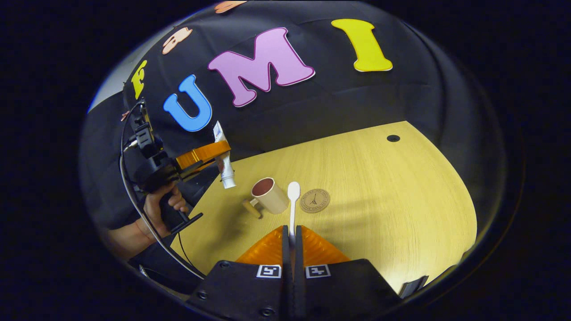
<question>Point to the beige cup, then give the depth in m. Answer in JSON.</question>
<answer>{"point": [270, 196], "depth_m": 0.36}</answer>
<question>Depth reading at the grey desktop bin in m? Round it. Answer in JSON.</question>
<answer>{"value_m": null}</answer>
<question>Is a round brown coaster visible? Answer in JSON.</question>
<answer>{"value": true}</answer>
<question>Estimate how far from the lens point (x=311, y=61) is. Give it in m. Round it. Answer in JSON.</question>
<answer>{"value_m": 0.37}</answer>
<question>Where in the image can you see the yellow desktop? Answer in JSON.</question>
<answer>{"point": [379, 191]}</answer>
